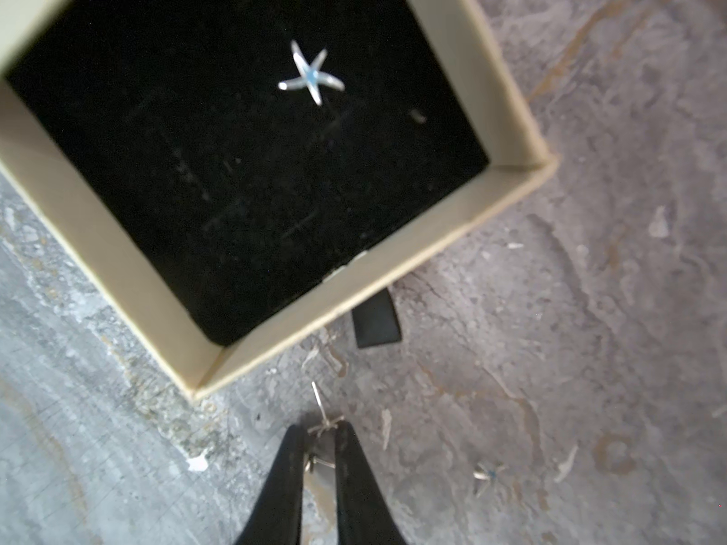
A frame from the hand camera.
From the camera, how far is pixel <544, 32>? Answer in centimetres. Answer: From the viewpoint of this photo, pixel <544, 32> is 7.5 cm away.
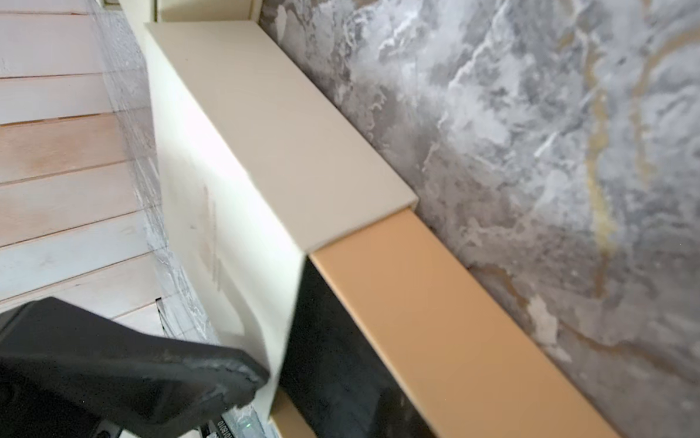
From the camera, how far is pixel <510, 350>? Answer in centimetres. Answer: From the viewpoint of this photo, pixel <510, 350> is 7.9 cm away.
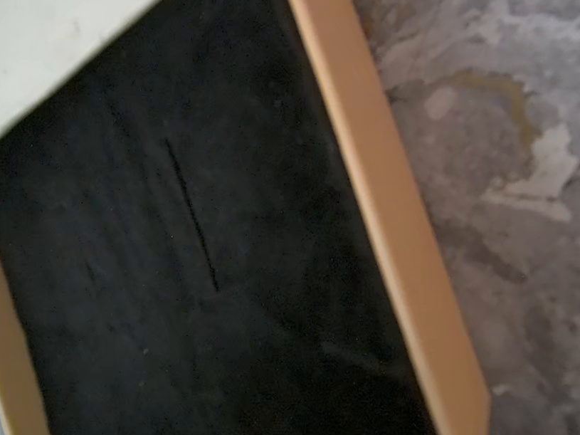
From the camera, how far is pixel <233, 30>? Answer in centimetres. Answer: From the viewpoint of this photo, pixel <233, 30> is 6.7 cm away.
